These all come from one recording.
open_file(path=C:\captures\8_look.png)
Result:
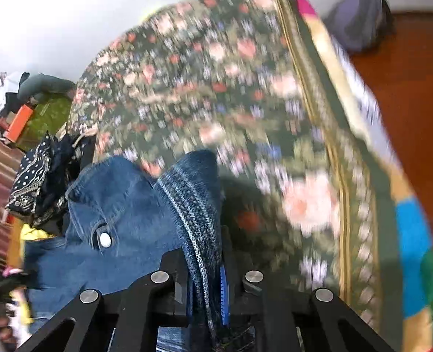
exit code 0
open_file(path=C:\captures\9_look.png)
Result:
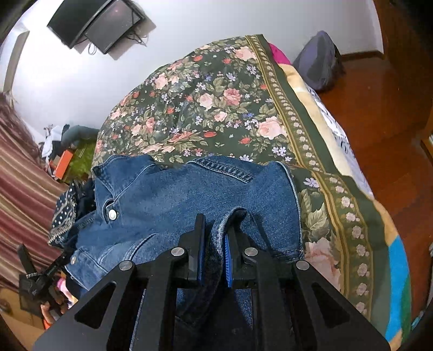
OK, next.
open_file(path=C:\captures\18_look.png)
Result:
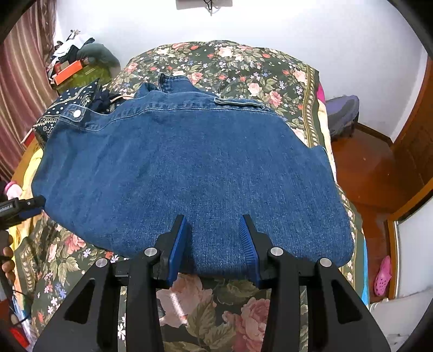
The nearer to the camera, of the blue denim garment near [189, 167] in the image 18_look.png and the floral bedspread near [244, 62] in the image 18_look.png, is the blue denim garment.
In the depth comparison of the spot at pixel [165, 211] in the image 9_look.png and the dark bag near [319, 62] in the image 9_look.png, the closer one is the spot at pixel [165, 211] in the image 9_look.png.
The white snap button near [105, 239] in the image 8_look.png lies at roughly 27 cm from the camera.
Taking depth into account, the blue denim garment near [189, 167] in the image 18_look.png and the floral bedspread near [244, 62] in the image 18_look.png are 46 cm apart.
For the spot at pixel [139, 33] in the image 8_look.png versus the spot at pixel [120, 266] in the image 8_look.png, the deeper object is the spot at pixel [139, 33] in the image 8_look.png.
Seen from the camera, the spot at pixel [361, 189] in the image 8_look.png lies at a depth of 18 cm.
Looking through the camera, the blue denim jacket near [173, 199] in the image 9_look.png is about 18 cm away.
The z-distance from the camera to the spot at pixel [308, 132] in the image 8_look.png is 25 cm.
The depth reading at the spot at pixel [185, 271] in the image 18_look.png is 11 cm.
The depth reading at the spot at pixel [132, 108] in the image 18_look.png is 23 cm.
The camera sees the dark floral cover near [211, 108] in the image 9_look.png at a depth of 41 cm.
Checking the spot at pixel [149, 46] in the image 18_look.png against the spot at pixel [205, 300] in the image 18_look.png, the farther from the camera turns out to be the spot at pixel [149, 46] in the image 18_look.png.
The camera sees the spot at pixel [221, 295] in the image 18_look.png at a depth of 11 cm.
